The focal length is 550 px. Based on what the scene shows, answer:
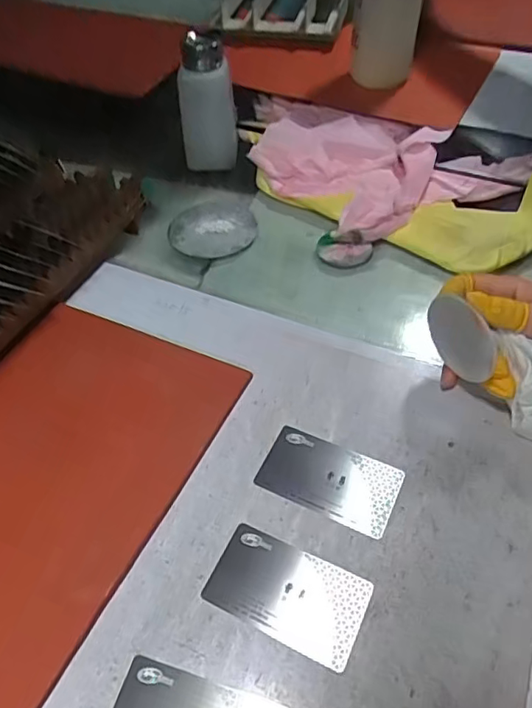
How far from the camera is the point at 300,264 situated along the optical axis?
1.668ft

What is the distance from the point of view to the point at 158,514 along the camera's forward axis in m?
0.354

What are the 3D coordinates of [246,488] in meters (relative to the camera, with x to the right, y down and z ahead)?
(-0.013, 0.087, 0.361)

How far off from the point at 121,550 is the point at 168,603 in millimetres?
45

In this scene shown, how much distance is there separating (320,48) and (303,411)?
563 millimetres

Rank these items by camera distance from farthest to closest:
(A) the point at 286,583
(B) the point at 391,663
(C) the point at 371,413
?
(C) the point at 371,413 > (A) the point at 286,583 > (B) the point at 391,663

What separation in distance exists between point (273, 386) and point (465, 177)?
309mm

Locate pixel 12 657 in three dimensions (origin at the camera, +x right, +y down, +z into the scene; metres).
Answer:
(-0.139, 0.167, 0.304)

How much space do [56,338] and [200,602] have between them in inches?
9.64

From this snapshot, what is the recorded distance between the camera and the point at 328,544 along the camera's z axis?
1.106 ft

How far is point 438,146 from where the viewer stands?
567 millimetres

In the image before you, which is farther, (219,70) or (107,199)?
(219,70)

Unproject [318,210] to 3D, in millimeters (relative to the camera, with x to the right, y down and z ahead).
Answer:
(53, -144, 555)

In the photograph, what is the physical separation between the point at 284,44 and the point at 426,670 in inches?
28.72

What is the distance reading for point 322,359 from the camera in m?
0.430

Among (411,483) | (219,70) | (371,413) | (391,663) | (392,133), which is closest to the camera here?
(391,663)

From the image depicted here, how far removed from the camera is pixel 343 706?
28.2 centimetres

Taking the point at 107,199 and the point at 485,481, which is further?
the point at 107,199

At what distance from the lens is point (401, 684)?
288mm

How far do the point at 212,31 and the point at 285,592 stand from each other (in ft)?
2.319

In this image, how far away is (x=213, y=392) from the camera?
412mm

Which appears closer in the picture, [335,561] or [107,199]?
[335,561]

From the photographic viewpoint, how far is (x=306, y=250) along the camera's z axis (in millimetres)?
519
